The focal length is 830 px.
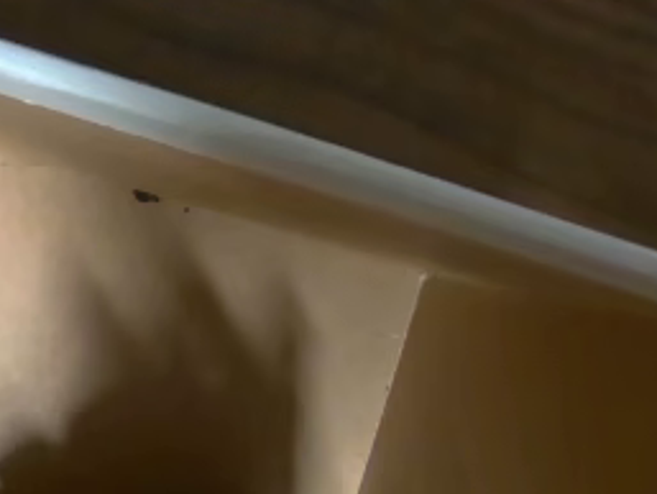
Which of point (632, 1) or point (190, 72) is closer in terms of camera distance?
point (190, 72)

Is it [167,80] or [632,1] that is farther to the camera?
[632,1]

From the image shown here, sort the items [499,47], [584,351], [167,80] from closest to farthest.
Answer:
[584,351]
[167,80]
[499,47]

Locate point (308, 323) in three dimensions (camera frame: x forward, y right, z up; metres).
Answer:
(0.174, -0.005, -0.016)

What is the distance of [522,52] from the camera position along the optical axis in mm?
189

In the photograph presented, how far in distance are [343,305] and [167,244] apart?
3.9 cm

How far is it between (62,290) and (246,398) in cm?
4.4

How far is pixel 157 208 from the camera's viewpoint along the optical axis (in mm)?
163

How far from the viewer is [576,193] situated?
19.5 centimetres

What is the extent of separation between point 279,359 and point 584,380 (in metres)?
0.07

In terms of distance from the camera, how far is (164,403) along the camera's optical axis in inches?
6.49

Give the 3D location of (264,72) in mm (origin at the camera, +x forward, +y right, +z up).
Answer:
(170, -13, 35)

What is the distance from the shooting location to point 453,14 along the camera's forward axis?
183 millimetres

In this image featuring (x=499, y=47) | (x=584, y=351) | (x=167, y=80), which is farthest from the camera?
(x=499, y=47)

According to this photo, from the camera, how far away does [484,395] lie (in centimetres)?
14.6

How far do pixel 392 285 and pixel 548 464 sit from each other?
61mm

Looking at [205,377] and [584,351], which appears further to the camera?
[205,377]

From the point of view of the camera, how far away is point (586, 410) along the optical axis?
0.12 m

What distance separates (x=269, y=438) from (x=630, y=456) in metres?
0.08

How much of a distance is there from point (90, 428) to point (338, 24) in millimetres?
96

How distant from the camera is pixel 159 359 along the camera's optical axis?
164mm

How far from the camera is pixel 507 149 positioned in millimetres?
189

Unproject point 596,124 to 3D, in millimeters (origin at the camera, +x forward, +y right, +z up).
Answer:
(196, 55, 26)
